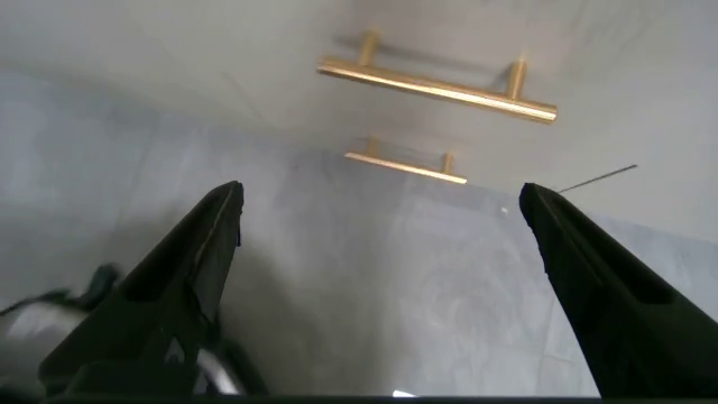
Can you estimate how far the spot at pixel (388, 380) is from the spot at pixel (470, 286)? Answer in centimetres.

20.5 centimetres

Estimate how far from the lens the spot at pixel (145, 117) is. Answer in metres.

0.672 metres

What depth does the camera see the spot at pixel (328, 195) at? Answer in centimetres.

63.4 centimetres

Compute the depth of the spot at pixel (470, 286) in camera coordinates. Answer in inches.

23.8 inches

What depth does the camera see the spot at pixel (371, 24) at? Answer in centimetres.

23.0 centimetres

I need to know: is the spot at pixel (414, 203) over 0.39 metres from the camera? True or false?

true

